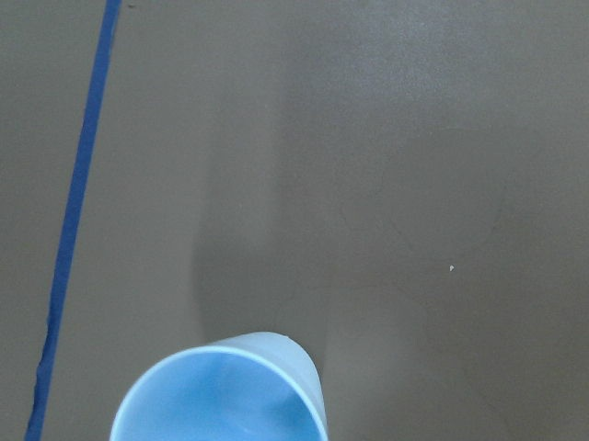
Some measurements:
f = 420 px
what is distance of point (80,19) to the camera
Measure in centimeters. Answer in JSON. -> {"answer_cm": 25.9}
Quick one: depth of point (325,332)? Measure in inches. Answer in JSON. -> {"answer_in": 8.9}
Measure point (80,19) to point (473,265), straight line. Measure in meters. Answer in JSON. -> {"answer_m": 0.270}
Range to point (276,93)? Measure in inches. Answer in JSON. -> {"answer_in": 9.4}
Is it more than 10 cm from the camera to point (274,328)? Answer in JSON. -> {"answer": true}
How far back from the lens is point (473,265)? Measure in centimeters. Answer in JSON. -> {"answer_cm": 22.0}
